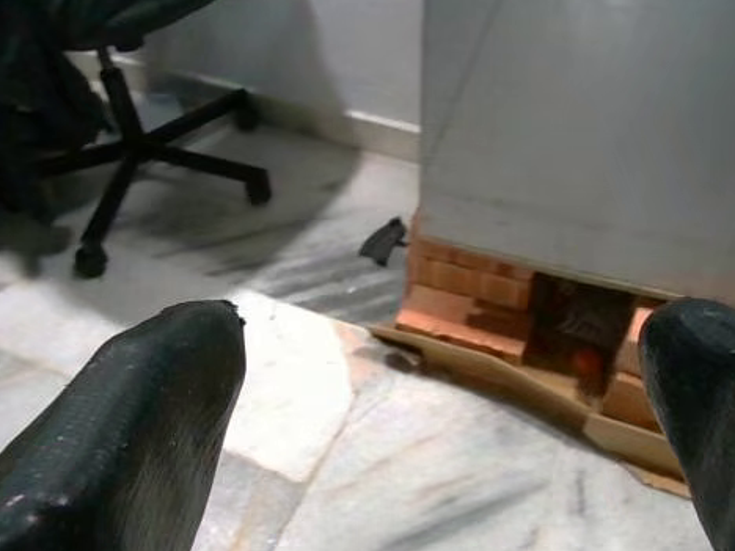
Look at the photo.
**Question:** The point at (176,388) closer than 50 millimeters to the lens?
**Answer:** no

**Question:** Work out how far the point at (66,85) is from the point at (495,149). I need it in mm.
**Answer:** about 627 millimeters

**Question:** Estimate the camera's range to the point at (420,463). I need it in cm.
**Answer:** about 89.5 centimeters

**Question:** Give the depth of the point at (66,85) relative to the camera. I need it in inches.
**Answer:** about 37.5 inches

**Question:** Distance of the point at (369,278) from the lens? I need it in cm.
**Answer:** about 116.3 centimeters

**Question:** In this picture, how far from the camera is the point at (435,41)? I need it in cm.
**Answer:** about 70.6 centimeters

